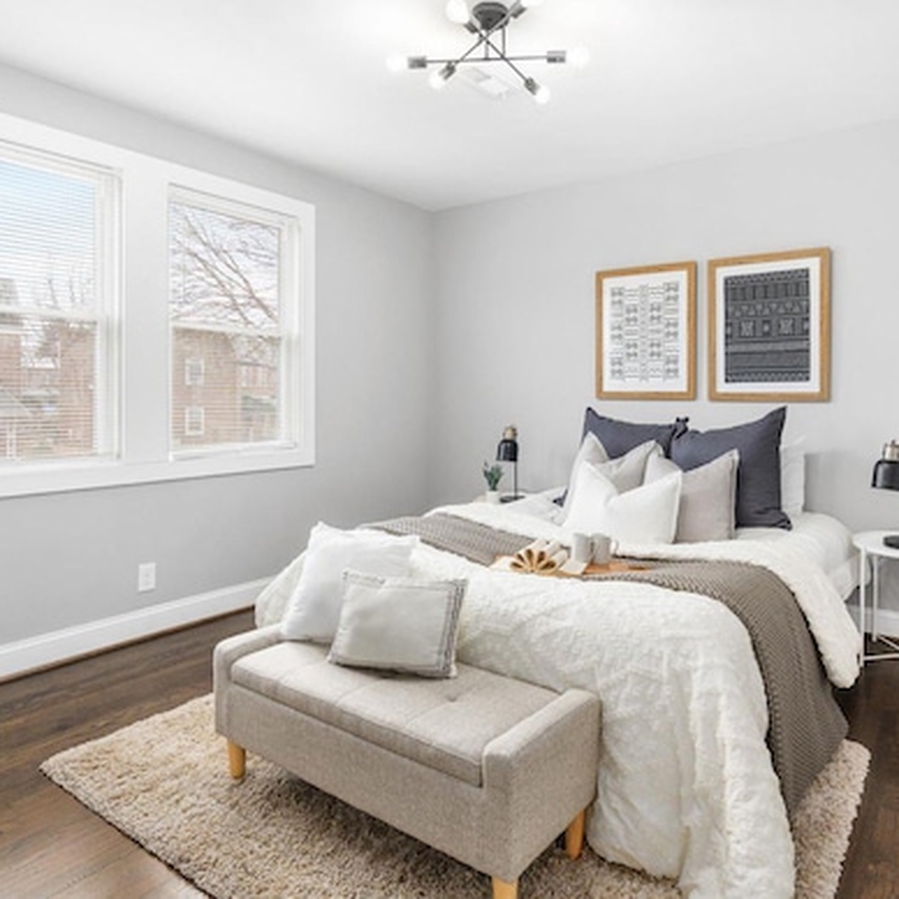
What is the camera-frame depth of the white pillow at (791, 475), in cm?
347.5
